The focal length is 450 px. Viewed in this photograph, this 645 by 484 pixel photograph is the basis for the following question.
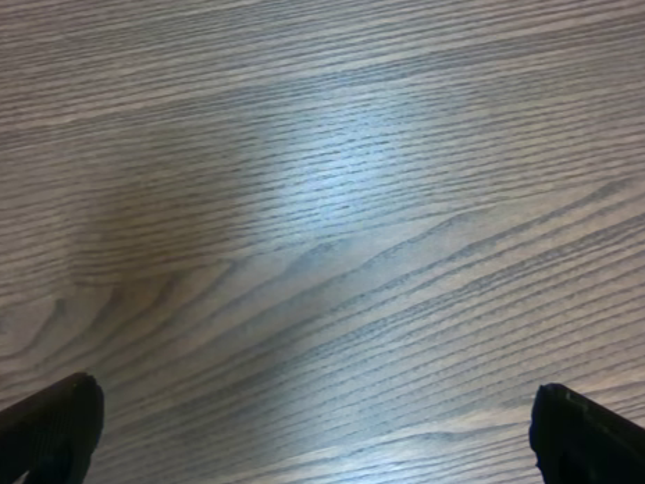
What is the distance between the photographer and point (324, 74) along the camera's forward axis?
9.72 inches

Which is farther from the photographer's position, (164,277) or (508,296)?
(508,296)

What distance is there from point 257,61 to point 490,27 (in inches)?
5.26

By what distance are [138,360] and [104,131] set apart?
0.408 ft

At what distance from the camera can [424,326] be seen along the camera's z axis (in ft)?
0.869

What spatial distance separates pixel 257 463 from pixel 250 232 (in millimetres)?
133

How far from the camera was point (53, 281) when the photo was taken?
9.35 inches

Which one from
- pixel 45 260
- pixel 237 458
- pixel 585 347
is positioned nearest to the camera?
pixel 45 260

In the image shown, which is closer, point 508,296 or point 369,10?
point 369,10

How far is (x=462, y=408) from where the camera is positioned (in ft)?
0.893

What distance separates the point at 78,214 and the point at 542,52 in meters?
0.276

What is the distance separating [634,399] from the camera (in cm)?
28.6

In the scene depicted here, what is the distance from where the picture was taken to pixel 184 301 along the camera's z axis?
9.72 inches

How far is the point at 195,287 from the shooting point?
24.7 centimetres

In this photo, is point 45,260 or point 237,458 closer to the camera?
point 45,260

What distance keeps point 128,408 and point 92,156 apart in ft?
0.453

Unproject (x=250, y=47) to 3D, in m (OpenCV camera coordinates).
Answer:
(-0.039, -0.104, 0.241)

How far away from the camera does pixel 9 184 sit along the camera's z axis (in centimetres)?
23.1

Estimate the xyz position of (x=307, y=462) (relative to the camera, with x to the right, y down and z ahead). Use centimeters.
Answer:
(-0.9, 12.9, 26.3)

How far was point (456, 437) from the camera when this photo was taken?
0.273 meters

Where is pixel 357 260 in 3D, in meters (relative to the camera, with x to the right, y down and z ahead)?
(0.020, 0.011, 0.257)

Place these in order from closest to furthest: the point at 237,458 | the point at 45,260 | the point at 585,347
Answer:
the point at 45,260
the point at 237,458
the point at 585,347

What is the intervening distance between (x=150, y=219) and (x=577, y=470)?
0.716ft
